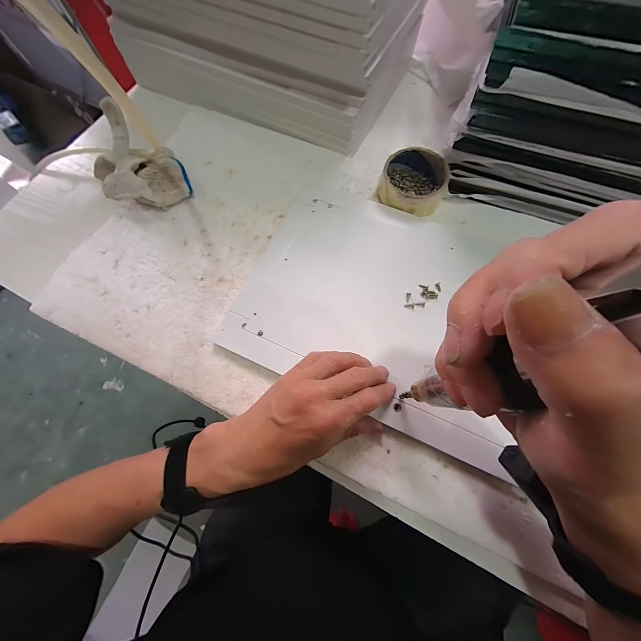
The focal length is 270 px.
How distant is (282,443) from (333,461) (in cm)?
8.2

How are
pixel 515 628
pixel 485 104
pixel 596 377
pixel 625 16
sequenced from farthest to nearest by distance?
pixel 515 628, pixel 485 104, pixel 625 16, pixel 596 377

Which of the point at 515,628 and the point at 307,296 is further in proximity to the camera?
the point at 515,628

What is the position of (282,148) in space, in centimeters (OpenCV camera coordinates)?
(-5.8, -26.5, 41.8)

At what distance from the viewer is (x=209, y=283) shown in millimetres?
346

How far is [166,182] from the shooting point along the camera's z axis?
1.252 ft

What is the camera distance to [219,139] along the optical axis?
1.401 feet

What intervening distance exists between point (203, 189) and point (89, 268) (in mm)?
185

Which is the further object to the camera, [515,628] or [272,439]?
[515,628]

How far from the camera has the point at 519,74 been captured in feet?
0.802

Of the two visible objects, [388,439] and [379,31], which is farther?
[379,31]

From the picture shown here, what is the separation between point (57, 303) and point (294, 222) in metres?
0.320

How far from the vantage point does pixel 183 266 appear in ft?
1.164

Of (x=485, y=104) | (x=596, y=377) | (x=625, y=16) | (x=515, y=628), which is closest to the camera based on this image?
(x=596, y=377)

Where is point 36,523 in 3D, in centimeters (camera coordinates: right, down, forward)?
(-24.7, 17.6, 23.7)

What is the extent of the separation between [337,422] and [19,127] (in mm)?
2470

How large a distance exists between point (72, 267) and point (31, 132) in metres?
2.128

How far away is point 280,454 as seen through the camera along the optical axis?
224 millimetres

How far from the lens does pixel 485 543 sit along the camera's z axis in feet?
0.828

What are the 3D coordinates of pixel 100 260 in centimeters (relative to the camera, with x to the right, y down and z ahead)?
(-28.9, -7.9, 35.7)

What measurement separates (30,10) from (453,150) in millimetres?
1959

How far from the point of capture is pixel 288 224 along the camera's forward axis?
0.364 meters

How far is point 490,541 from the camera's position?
0.830ft
